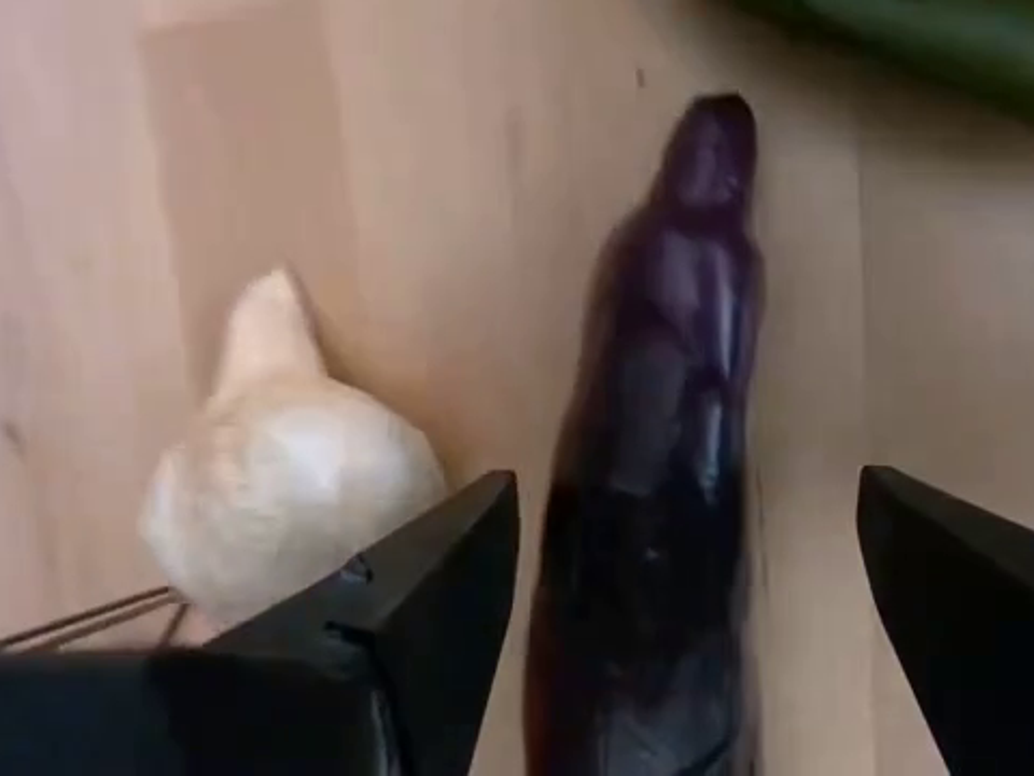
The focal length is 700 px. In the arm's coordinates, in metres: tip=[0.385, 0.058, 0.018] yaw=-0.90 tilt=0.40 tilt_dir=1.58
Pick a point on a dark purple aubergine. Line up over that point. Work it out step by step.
Dark purple aubergine: pixel (660, 432)
Spot straight below the gripper: (685, 507)
Error right in the image ≈ -0.001 m
Error up in the image ≈ 0.013 m
Image right, in the arm's axes = (cos(yaw), sin(yaw)) = (cos(-0.90), sin(-0.90)) = (0.622, -0.783)
Image up, in the arm's axes = (-sin(yaw), cos(yaw)) = (0.783, 0.622)
Move = error right × image right + error up × image up = -0.001 × (0.622, -0.783) + 0.013 × (0.783, 0.622) = (0.010, 0.009) m
Target = tip + move = (0.385, 0.058) + (0.010, 0.009) = (0.395, 0.067) m
Distance to move = √(0.010² + 0.009²) = 0.013 m
Already lined up (within 0.02 m)? 0.013 < 0.02, so yes
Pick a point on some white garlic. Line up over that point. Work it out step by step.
White garlic: pixel (281, 475)
Spot straight below the gripper: (685, 507)
Error right in the image ≈ -0.056 m
Error up in the image ≈ 0.006 m
Image right, in the arm's axes = (cos(yaw), sin(yaw)) = (cos(-0.90), sin(-0.90)) = (0.622, -0.783)
Image up, in the arm's axes = (-sin(yaw), cos(yaw)) = (0.783, 0.622)
Move = error right × image right + error up × image up = -0.056 × (0.622, -0.783) + 0.006 × (0.783, 0.622) = (-0.030, 0.048) m
Target = tip + move = (0.385, 0.058) + (-0.030, 0.048) = (0.355, 0.106) m
Distance to move = √((-0.030)² + 0.048²) = 0.057 m
Already lined up (within 0.02 m)? 0.057 ≥ 0.02, so no
